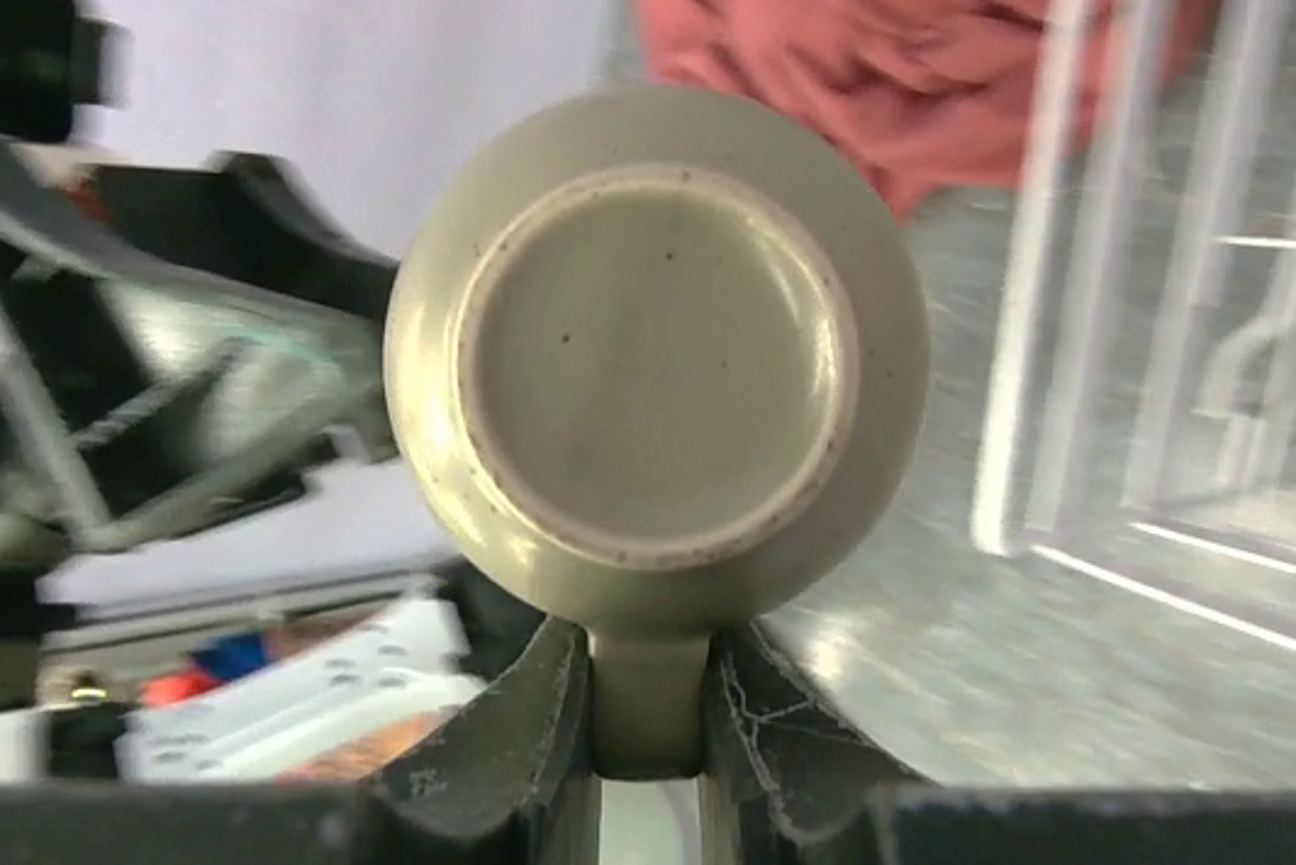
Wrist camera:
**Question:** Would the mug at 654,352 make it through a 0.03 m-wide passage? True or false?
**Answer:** False.

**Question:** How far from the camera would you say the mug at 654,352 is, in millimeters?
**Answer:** 93 mm.

